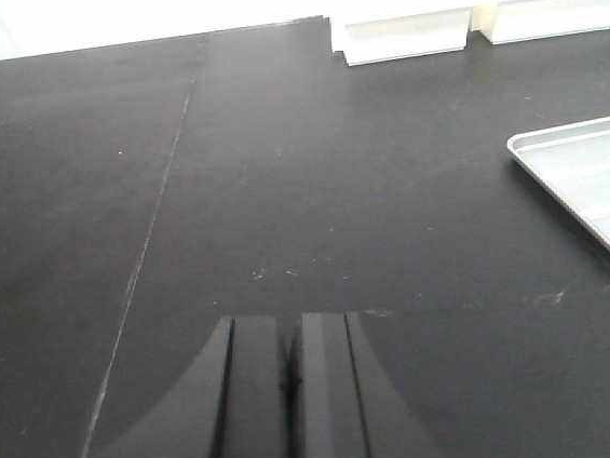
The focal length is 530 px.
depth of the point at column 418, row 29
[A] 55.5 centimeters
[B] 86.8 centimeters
[A] 55.5 centimeters
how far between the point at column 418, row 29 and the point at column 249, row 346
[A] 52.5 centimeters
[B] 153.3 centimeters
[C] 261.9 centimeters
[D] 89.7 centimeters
[A] 52.5 centimeters
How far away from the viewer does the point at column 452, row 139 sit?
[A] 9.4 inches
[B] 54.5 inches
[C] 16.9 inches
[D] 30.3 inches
[C] 16.9 inches
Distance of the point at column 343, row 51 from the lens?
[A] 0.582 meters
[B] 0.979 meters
[A] 0.582 meters
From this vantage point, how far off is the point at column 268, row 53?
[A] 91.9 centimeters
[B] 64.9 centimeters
[B] 64.9 centimeters
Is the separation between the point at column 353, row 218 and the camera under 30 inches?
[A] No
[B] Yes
[B] Yes
